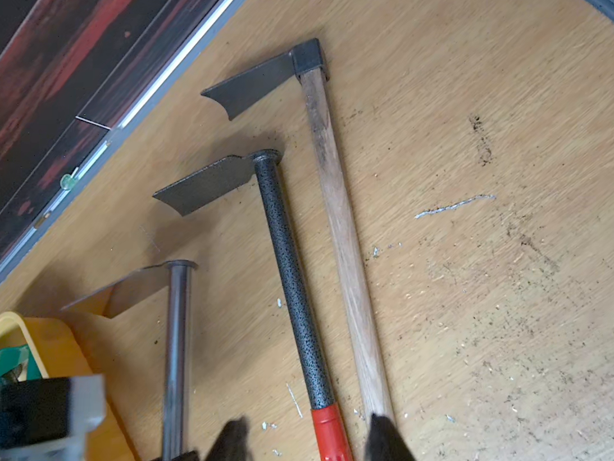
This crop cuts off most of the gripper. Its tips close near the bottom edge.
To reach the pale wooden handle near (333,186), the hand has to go right.
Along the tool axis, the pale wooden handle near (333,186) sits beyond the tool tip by 27 centimetres.
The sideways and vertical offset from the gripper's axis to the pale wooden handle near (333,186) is 3 centimetres to the right and 4 centimetres down.
